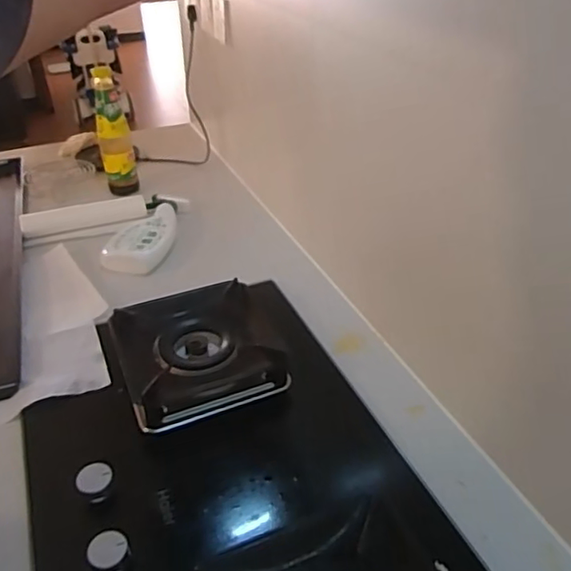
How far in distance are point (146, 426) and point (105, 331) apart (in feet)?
0.648

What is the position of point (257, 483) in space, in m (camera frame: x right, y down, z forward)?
(-0.032, 0.227, 0.640)

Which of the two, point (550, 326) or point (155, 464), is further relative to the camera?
point (550, 326)

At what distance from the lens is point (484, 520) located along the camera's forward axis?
1.961ft

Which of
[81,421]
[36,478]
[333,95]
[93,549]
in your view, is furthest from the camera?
[333,95]

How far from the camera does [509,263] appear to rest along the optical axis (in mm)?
835

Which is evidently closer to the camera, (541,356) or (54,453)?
(54,453)

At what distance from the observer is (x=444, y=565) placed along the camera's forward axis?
1.782 ft

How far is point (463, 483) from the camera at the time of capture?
2.059 ft

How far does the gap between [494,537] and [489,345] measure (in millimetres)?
290

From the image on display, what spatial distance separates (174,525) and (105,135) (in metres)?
0.811

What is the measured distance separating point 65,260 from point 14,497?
0.485 meters

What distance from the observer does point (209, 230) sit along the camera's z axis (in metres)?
1.159

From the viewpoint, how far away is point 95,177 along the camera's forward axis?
1.233m

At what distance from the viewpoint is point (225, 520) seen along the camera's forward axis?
58.6 centimetres

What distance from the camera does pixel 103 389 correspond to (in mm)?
732

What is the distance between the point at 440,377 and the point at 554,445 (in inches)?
6.92

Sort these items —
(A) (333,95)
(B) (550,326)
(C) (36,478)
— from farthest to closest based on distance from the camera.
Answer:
(A) (333,95), (B) (550,326), (C) (36,478)

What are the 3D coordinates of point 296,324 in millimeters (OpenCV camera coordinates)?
(17, 60, 862)

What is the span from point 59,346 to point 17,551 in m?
0.299

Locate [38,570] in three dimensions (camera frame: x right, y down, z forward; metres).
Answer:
(-0.241, 0.279, 0.547)

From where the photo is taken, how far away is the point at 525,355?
0.772 m

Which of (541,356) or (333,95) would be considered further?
(333,95)
